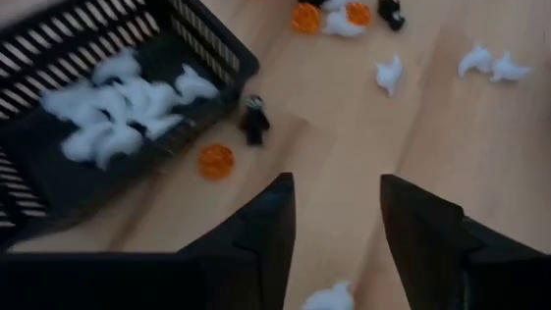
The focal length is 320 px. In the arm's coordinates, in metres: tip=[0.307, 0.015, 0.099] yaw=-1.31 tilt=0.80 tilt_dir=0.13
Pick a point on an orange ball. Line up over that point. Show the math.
Orange ball: at (215, 161)
Going straight down, the gripper lands at: (312, 234)
Error right in the picture ≈ -0.065 m
Error up in the picture ≈ 0.043 m
Picture right, in the arm's axes = (cos(yaw), sin(yaw)) = (cos(-1.31), sin(-1.31)) = (0.258, -0.966)
Picture up, in the arm's axes = (-sin(yaw), cos(yaw)) = (0.966, 0.258)
Move = error right * picture right + error up * picture up = -0.065 * (0.258, -0.966) + 0.043 * (0.966, 0.258) = (0.025, 0.074) m
Goal = tip + move = (0.307, 0.015) + (0.025, 0.074) = (0.332, 0.089) m
Length of the move = sqrt(0.025^2 + 0.074^2) = 0.078 m
Lined up before the move (within 0.02 m)? 0.078 >= 0.02, so no
